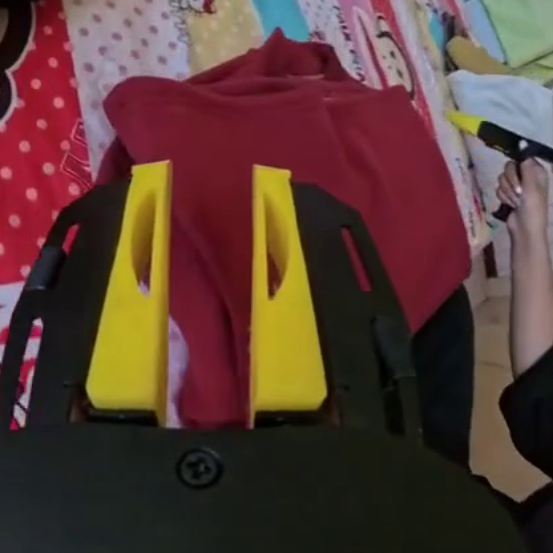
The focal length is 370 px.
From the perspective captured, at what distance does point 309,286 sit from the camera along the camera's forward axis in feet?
0.290

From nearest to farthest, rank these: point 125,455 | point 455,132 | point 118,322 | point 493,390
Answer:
point 125,455 → point 118,322 → point 455,132 → point 493,390

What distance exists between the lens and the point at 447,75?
2.241 ft

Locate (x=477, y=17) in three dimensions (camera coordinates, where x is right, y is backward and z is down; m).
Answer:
(1.103, -1.479, -1.220)

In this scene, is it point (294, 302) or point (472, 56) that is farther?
point (472, 56)

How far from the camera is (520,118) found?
0.626m

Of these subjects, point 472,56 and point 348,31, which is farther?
point 472,56

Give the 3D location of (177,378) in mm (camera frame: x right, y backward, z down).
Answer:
(-61, -236, 67)

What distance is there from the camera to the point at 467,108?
0.656 meters

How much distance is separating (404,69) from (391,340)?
0.596m

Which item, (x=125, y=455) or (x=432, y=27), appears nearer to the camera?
(x=125, y=455)

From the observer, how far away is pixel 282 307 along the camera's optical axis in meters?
0.084

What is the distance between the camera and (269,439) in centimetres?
5.9

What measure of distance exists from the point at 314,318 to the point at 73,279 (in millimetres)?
55

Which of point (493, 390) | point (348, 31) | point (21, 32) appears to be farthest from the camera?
point (493, 390)

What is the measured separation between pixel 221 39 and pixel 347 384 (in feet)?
0.977

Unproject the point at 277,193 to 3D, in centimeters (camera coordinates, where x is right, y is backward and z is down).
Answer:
(0.0, -10.7, -2.4)

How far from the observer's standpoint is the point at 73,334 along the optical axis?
7.1 centimetres

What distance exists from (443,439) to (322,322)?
0.564 metres

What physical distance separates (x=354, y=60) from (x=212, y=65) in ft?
0.848

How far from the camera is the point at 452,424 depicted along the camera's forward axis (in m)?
0.544

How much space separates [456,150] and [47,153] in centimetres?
69.3

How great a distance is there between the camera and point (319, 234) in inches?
3.88
